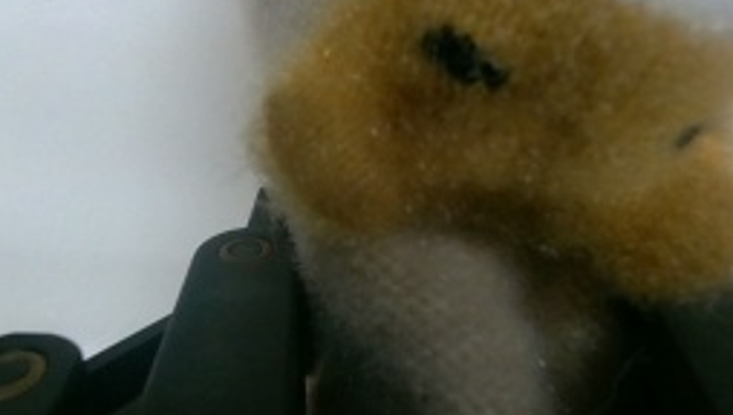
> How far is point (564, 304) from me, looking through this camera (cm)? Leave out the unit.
6.6
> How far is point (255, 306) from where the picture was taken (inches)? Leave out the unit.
2.8
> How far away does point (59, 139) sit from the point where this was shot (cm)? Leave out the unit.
14.9
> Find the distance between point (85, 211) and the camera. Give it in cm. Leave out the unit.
15.1
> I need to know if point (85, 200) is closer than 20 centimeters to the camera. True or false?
true
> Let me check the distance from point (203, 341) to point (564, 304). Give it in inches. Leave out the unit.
1.5
